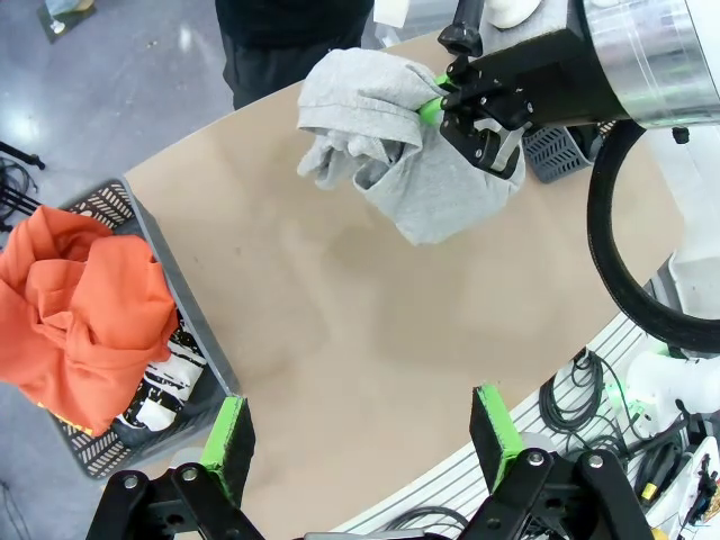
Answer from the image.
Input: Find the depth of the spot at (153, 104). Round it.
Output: 140cm
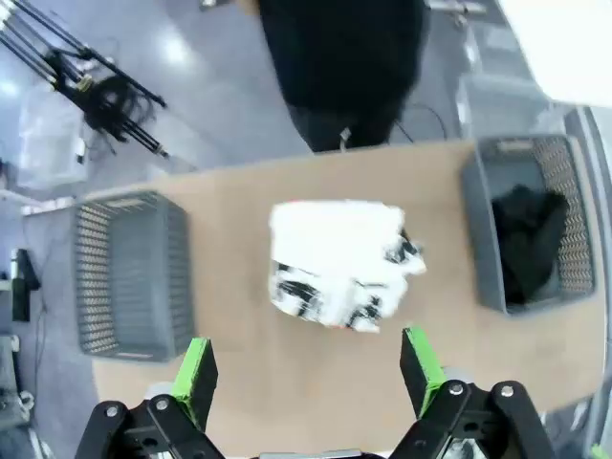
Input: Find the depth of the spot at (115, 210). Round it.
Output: 64cm
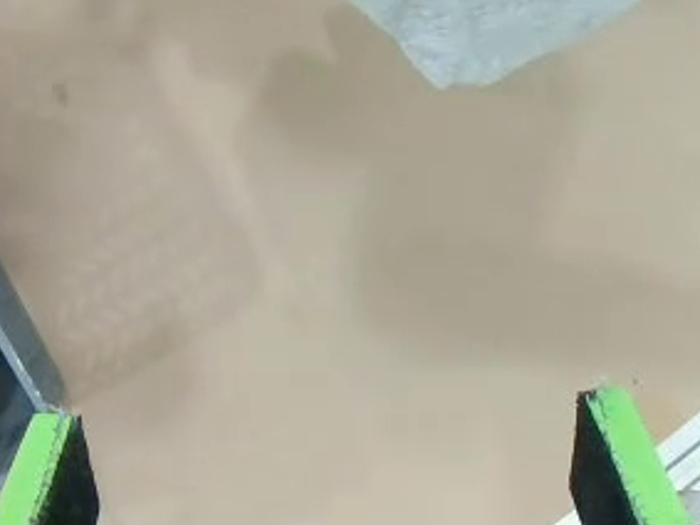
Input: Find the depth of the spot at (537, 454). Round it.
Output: 58cm
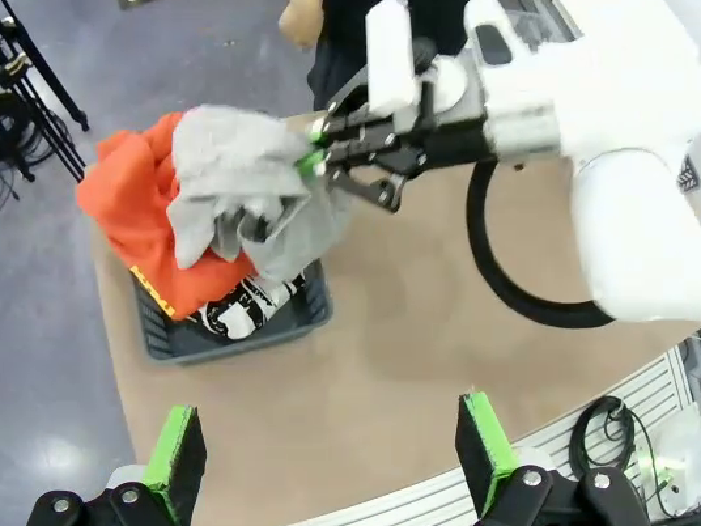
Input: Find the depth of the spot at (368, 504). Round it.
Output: 72cm
